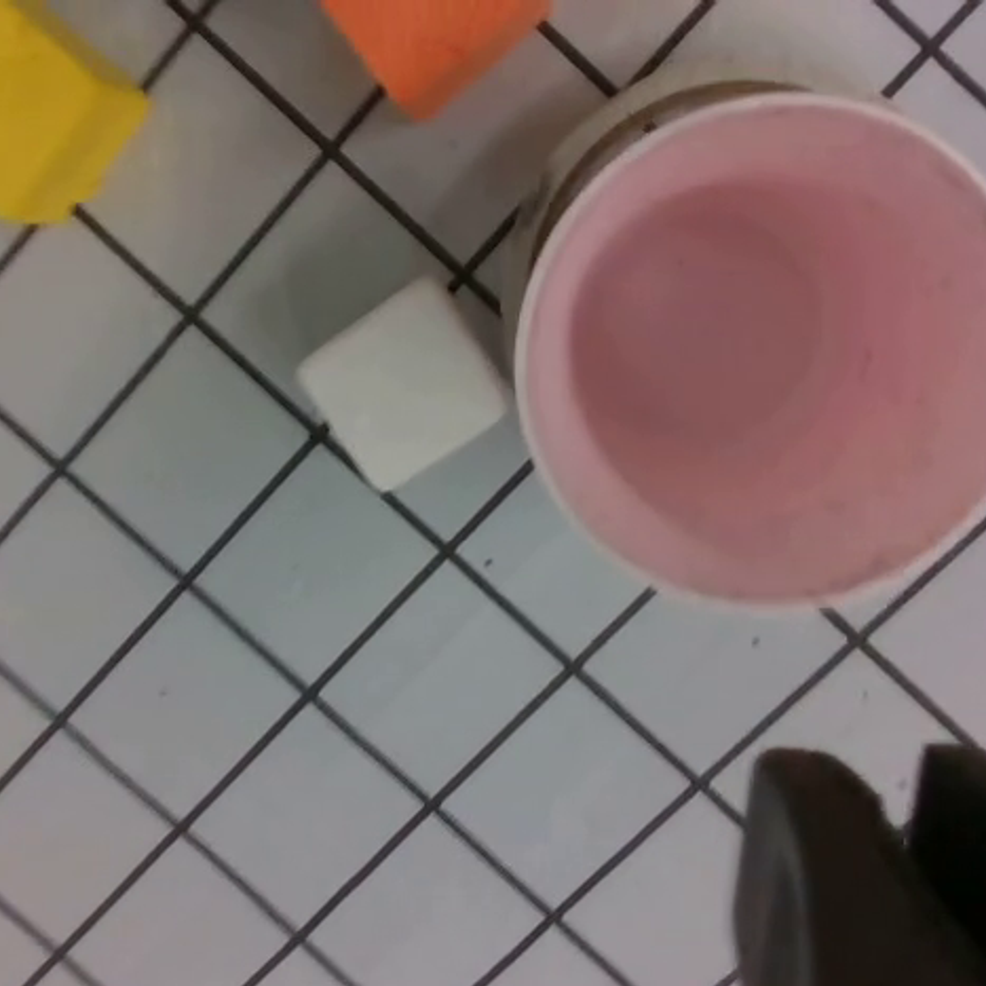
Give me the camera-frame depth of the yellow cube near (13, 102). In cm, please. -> The yellow cube near (13, 102) lies at roughly 25.7 cm from the camera.
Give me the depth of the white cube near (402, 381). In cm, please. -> The white cube near (402, 381) lies at roughly 26.3 cm from the camera.
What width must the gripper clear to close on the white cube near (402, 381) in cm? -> From the image, the width of the white cube near (402, 381) is estimated at 3.5 cm.
